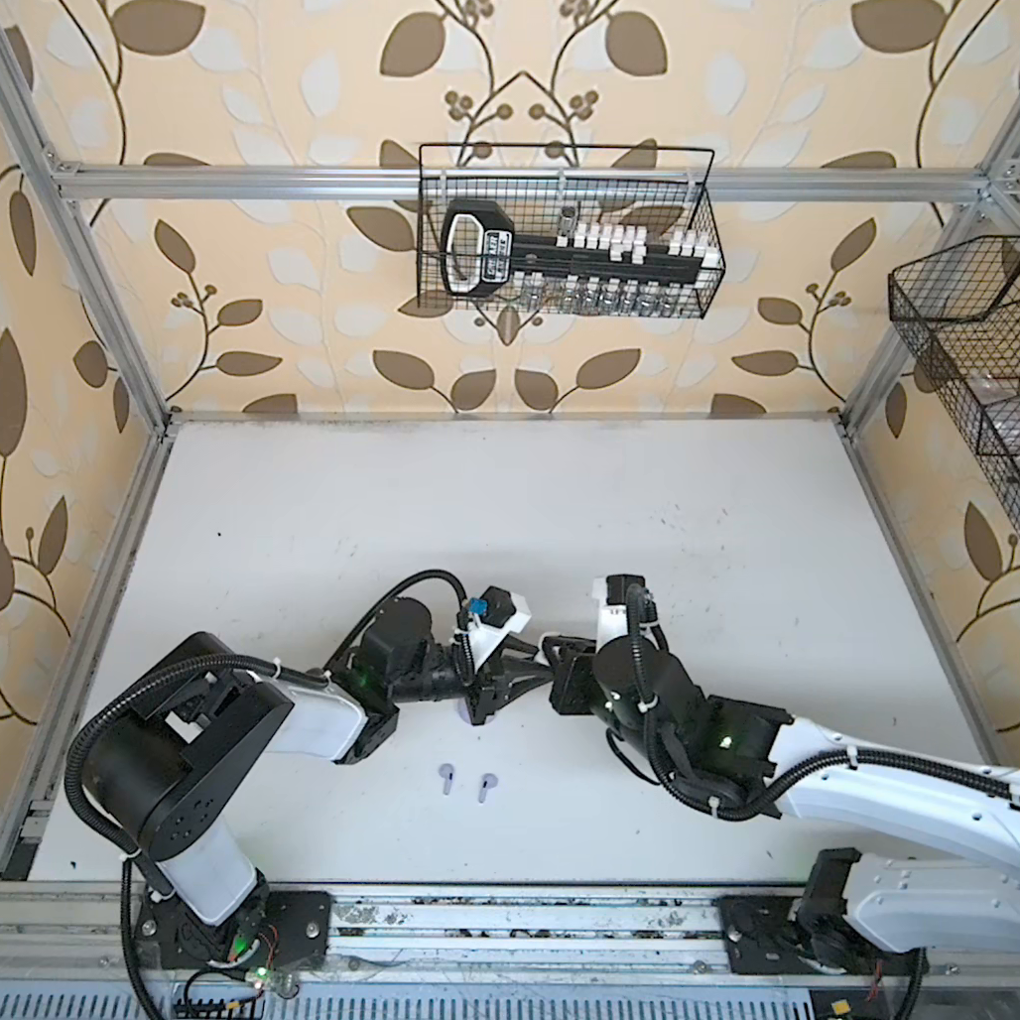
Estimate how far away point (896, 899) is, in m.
0.594
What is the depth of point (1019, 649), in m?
0.908
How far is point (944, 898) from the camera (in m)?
0.554
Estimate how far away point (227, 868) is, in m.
0.609
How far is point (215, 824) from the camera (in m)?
0.502
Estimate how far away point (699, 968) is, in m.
0.732
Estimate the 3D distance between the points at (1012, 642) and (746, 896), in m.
0.474
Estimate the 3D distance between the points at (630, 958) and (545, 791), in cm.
18.1
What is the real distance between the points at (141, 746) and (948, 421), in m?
0.844
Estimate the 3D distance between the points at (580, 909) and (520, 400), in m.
0.763
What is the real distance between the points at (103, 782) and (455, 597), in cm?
36.7
